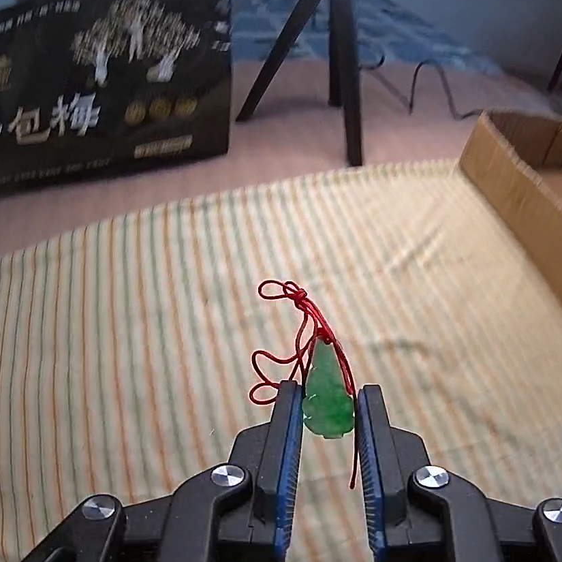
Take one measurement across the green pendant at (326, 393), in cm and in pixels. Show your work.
Physical span: about 3.0 cm
Opposite edges: (321, 341), (331, 438)
Apparent span = sqrt((331 - 321)^2 + (438 - 341)^2) = 98 px
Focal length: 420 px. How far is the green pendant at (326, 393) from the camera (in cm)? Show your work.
Depth = focal length * physical span / apparent span = 420 * 3.0 / 98 = 12.9 cm
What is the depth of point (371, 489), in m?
0.078
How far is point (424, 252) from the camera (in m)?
0.293
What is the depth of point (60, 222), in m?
0.261
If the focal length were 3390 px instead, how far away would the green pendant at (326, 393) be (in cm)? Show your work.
Depth = focal length * physical span / apparent span = 3390 * 3.0 / 98 = 103.8 cm
